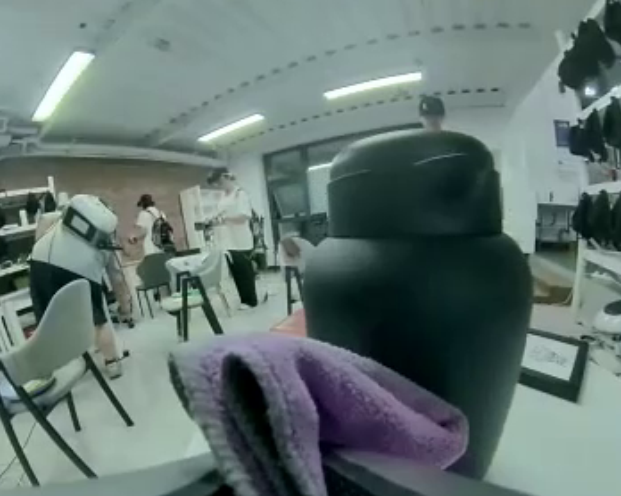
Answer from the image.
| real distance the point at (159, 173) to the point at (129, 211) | 1.0 m. |
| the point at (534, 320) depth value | 1.8 m. |
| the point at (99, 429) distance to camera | 1.0 m. |
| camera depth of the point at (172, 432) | 1.0 m. |
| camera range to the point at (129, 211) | 4.1 m. |
